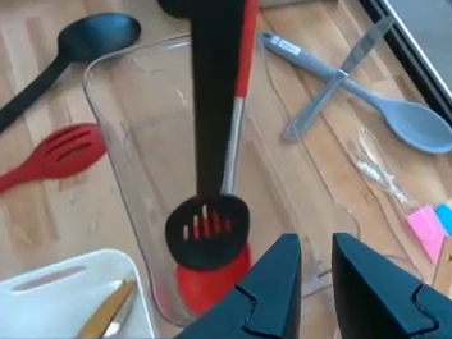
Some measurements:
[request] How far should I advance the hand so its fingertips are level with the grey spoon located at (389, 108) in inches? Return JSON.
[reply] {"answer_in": 15.8}
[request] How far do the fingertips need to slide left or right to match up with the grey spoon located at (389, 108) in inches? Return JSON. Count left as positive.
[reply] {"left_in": -4.5}
